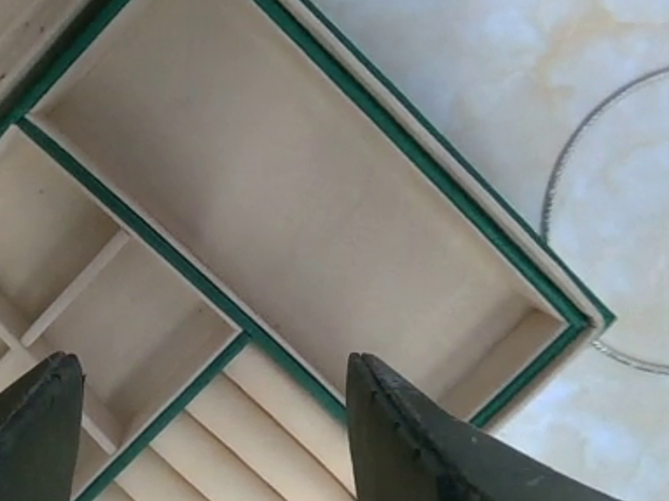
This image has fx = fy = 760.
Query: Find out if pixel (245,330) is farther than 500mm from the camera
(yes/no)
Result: No
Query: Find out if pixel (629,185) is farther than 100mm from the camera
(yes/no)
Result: Yes
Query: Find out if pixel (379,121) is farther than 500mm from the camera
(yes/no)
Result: No
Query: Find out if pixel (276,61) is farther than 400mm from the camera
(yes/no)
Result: No
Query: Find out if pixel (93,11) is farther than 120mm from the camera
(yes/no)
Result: Yes
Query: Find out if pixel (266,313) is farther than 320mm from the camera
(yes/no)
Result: No
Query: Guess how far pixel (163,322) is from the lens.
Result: About 220mm
